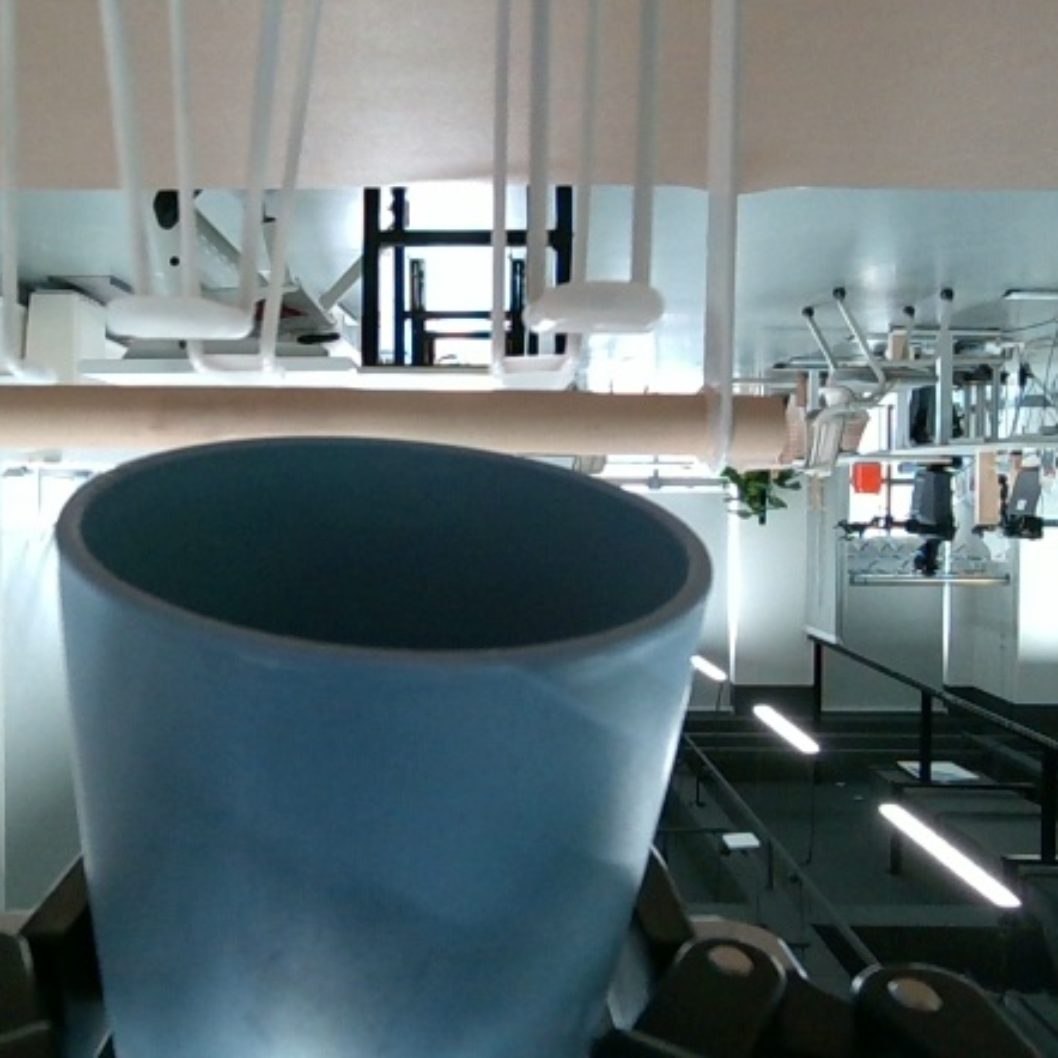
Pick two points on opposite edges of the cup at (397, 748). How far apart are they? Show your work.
True span ≈ 6.5 cm
Endpoints: (75, 748), (673, 748)
Apparent span = 673 - 75 = 598 px
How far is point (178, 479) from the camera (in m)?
0.12
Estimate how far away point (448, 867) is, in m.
0.09
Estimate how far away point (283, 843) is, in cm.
8.7
